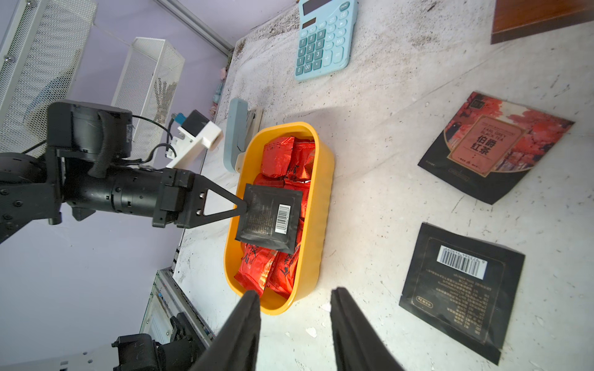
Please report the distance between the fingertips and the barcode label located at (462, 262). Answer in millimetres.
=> 195 millimetres from the fingertips.
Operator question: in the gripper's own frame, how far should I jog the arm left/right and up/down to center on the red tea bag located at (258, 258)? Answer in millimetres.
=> It's 52 millimetres left and 140 millimetres down.
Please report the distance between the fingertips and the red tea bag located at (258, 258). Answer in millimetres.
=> 219 millimetres from the fingertips.
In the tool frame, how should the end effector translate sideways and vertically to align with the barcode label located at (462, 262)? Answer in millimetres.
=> Shift 162 millimetres right and 67 millimetres down.
